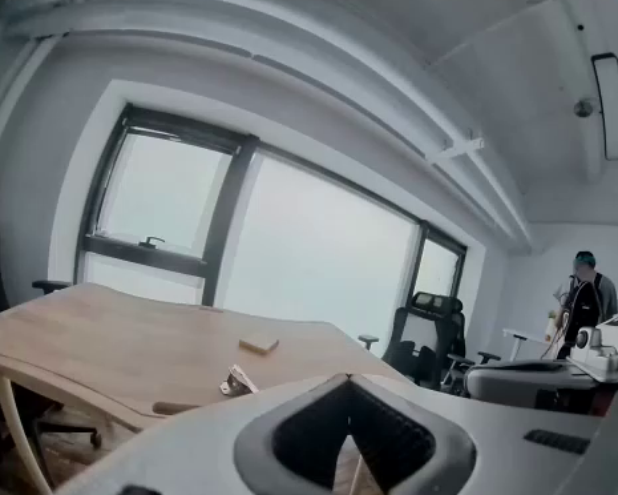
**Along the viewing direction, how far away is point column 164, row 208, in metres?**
About 1.189 metres from the camera.

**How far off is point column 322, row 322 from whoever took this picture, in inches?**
Roughly 46.0 inches from the viewpoint.

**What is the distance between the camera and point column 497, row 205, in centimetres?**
The depth is 144.6 centimetres.

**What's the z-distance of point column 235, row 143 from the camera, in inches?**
Roughly 50.2 inches from the viewpoint.

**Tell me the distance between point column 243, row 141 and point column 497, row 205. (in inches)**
89.2 inches or so.

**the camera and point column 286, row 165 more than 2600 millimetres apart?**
no

